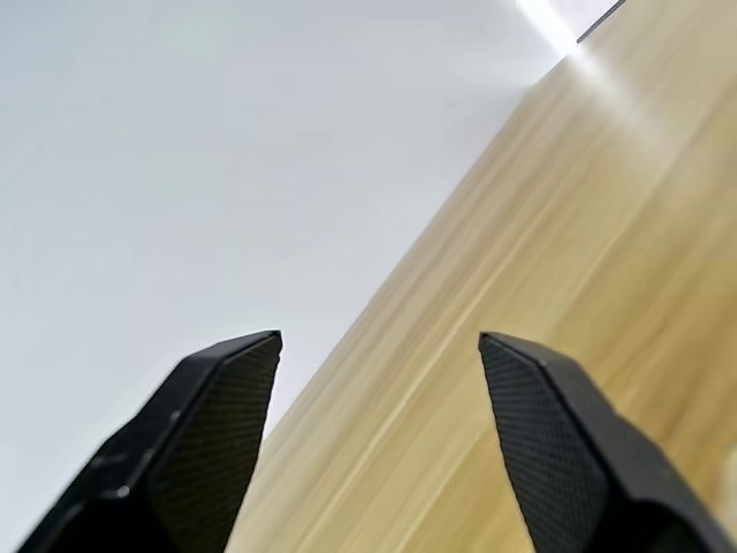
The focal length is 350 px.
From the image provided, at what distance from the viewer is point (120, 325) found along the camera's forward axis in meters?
0.495

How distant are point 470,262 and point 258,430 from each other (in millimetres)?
363

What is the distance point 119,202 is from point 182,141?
122 mm

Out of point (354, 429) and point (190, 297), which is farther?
point (190, 297)

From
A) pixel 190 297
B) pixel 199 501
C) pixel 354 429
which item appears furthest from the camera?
pixel 190 297

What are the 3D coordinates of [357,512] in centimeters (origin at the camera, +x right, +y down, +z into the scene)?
(-1.4, 17.6, 28.9)

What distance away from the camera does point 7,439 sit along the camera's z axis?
471mm

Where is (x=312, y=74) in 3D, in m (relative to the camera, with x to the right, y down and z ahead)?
(-0.094, -0.341, 0.530)

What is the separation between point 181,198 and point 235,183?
78 millimetres

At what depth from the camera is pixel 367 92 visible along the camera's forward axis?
0.554 m

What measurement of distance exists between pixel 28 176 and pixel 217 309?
295mm

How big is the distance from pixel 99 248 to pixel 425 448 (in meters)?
0.504

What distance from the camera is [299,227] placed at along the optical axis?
0.548 m

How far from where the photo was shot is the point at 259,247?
53.4cm

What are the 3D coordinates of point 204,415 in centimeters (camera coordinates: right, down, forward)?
(-3.0, 2.1, 6.2)

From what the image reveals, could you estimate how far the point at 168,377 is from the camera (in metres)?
0.066

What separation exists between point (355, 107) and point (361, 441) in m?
0.489

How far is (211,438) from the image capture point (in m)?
0.064

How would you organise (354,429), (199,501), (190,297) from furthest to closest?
(190,297), (354,429), (199,501)

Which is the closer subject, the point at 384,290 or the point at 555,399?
the point at 555,399

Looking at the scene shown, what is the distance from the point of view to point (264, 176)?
526 millimetres

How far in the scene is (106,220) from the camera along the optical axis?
481 millimetres

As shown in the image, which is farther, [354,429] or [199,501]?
[354,429]
